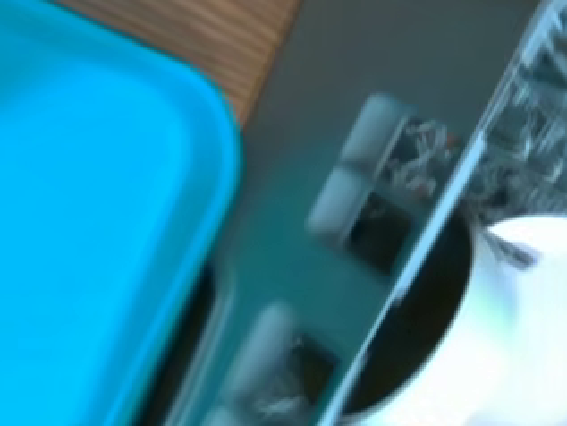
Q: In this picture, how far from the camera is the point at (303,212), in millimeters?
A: 237mm
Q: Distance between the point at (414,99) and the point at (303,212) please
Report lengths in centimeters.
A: 6.2cm
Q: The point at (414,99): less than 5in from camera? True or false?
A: false
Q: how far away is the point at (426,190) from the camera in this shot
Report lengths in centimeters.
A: 20.7cm
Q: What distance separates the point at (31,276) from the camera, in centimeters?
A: 22.8cm
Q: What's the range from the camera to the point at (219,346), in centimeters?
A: 25.7cm
